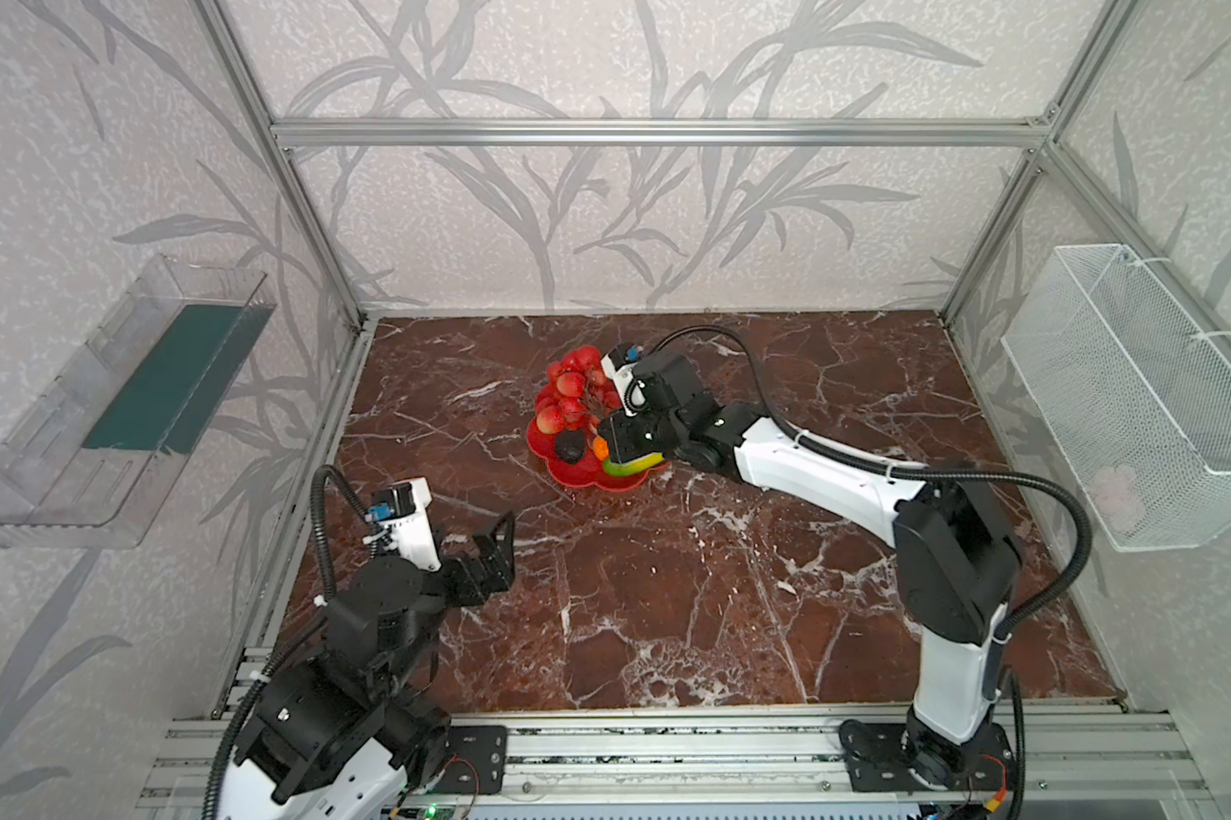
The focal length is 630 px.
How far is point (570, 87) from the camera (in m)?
0.929
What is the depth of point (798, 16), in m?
0.863
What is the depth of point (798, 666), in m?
0.827
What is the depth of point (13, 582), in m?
0.587
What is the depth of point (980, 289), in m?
1.191
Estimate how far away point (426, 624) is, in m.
0.580
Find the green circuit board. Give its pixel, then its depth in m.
(433, 812), 0.720 m
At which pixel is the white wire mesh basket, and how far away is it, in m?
(1134, 433), 0.813 m
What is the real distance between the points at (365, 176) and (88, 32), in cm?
39.8
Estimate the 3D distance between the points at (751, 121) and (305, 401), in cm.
89.7
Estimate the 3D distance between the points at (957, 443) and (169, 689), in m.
1.193
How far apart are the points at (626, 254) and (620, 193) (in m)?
0.134
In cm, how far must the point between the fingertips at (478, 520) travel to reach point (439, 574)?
10.8
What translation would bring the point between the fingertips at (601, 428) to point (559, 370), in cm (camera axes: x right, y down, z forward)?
-6.5, -8.2, 5.0
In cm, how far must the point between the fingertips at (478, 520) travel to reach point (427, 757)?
24.3
